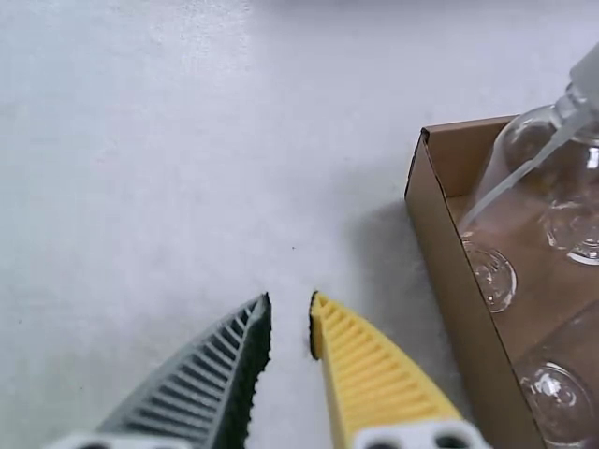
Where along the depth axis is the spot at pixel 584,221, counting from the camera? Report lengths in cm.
~21.2 centimeters
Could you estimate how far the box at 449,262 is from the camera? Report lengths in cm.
~17.6 centimeters
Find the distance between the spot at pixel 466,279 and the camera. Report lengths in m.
~0.161 meters
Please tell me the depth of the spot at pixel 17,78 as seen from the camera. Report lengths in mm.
~293 millimeters
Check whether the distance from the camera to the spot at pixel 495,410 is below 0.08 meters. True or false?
false
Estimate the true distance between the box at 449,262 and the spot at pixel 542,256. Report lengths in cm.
~6.2 centimeters
